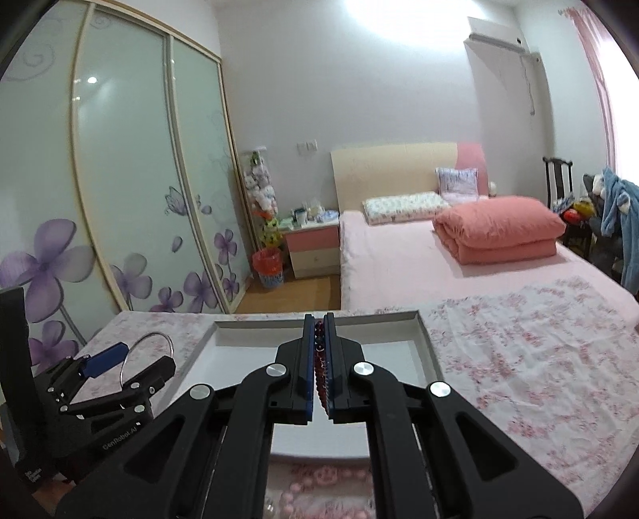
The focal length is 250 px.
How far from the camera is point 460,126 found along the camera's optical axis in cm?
181.0

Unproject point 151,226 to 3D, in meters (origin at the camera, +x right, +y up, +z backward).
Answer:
(-0.904, 0.177, -1.093)

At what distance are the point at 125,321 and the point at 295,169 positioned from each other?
196.2cm

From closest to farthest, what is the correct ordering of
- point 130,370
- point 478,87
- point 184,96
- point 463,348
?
point 463,348 → point 130,370 → point 184,96 → point 478,87

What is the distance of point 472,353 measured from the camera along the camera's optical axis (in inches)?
10.48

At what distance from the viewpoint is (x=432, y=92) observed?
1.721 m

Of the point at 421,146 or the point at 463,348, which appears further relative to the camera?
the point at 421,146

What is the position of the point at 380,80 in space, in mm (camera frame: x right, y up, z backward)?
(552, 1615, -1743)

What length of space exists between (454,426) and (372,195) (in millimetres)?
2183

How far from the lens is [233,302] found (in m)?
1.874

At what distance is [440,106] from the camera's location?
5.799 feet

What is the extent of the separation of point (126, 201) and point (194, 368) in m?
1.062

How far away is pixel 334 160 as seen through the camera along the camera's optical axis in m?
2.037

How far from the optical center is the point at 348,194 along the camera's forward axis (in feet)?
6.953

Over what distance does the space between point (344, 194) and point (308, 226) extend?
1.495 ft

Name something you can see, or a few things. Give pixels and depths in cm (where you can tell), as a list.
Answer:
- bangle [168,339]
- dark red bead string [320,375]
- tray [423,339]: 29.2 cm

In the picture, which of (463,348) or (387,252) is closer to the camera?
(463,348)

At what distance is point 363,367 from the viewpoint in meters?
0.078
